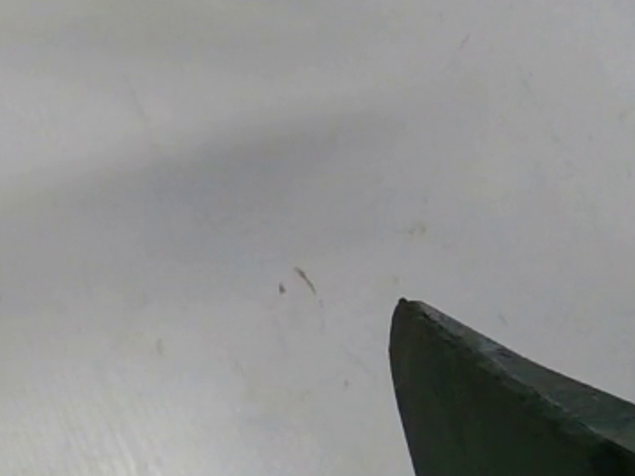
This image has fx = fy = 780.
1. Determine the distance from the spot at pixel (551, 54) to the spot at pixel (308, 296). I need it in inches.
11.5 in
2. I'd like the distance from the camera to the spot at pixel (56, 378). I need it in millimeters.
352 mm
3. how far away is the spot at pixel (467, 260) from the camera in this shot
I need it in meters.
0.491 m
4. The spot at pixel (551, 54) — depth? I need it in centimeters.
60.0 cm
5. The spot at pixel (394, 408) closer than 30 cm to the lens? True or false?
False
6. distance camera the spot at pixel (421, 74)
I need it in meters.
0.534 m
